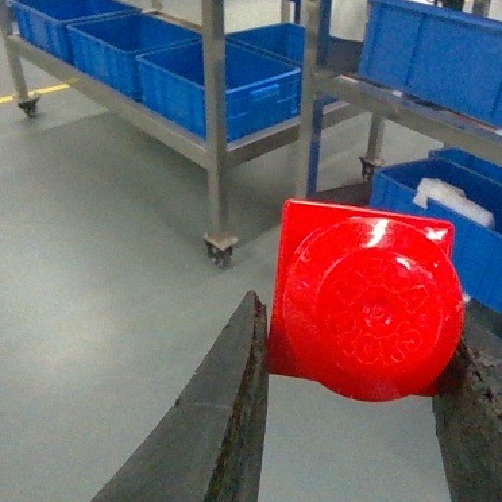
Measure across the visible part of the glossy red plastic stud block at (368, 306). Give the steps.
Actual size ≈ 2.9 cm
Edge pixels: (358, 398), (379, 212)
Apparent size = √((379 − 358)² + (398 − 212)²) = 187 px
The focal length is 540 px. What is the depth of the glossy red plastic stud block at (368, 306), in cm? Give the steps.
Distance from the camera = focal length × actual size / apparent size = 540 × 2.9 / 187 = 8.4 cm
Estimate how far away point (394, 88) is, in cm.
111.7
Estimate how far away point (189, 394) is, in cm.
7.2
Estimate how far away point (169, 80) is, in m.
1.569
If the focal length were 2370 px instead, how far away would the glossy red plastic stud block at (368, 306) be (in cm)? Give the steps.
Distance from the camera = focal length × actual size / apparent size = 2370 × 2.9 / 187 = 36.8 cm
